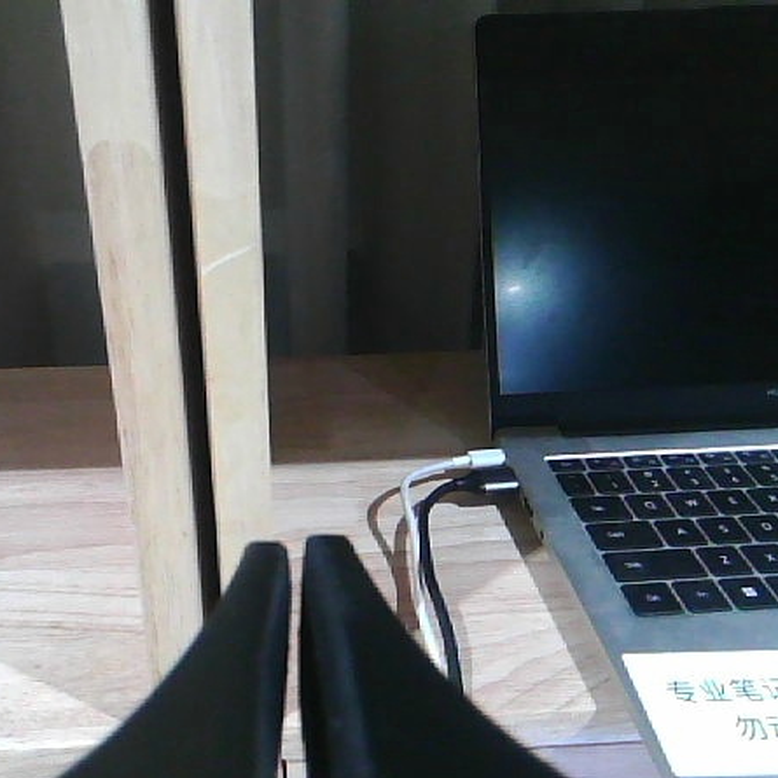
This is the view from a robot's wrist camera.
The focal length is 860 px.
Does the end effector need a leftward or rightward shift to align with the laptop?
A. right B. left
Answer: A. right
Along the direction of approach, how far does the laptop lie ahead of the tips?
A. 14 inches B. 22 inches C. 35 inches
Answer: A. 14 inches
